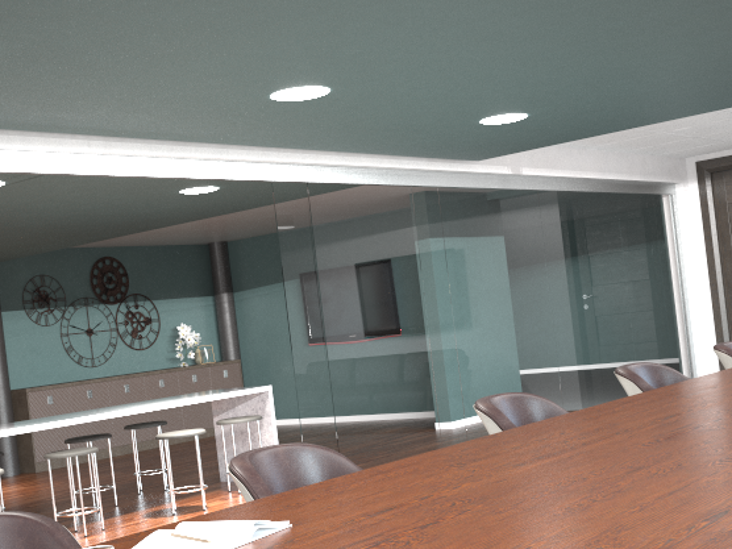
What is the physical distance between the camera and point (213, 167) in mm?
5892

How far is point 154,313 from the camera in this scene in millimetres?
13184

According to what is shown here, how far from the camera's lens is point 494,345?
25.5ft

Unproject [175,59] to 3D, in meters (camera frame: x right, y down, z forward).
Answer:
(-0.65, -0.73, 4.00)

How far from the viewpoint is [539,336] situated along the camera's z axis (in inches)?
325

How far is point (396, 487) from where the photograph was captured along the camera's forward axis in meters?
2.52

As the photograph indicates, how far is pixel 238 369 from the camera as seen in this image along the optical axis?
13.5m

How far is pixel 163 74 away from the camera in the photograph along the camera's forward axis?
419 centimetres

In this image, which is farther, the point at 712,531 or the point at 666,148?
the point at 666,148

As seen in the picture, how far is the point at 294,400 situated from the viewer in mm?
13426

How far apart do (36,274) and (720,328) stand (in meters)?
6.75

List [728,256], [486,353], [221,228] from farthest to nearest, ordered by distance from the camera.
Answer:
[221,228], [728,256], [486,353]

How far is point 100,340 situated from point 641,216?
19.6 feet

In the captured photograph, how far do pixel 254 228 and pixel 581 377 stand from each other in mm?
5024

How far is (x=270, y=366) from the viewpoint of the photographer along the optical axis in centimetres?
1364

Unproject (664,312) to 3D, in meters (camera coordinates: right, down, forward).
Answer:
(2.54, 0.33, 9.94)

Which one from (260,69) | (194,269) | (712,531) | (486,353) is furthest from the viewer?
(194,269)

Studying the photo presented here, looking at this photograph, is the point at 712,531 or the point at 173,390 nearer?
the point at 712,531

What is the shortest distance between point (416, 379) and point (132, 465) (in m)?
4.70

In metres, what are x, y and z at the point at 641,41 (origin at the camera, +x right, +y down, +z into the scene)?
(1.07, -0.90, 4.58)

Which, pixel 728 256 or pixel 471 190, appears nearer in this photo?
pixel 471 190

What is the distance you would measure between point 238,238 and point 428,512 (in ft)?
38.5

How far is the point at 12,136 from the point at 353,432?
2606 mm
